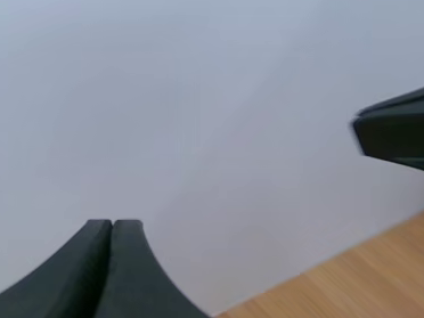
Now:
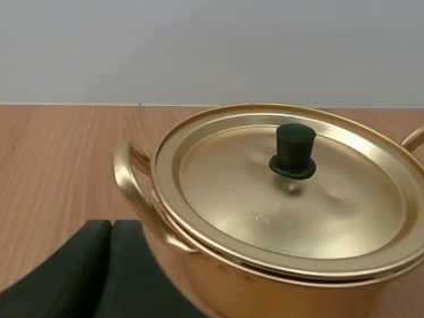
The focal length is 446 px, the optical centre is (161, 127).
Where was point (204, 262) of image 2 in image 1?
out of view
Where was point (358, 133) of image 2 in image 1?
out of view
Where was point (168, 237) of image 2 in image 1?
out of view
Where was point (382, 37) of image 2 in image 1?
[246, 252]
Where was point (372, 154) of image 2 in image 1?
out of view
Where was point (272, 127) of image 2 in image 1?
out of view
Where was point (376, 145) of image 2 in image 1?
out of view
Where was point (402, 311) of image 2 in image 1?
out of view
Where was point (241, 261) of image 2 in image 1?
out of view
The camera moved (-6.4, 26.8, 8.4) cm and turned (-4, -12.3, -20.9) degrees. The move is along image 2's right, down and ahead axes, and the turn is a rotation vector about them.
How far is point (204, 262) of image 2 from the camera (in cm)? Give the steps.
Same point in image 1: out of view, so can't triangulate
Depth ≈ 23.6 cm
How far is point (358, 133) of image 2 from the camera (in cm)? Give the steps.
Same point in image 1: out of view, so can't triangulate
Depth ≈ 31.1 cm
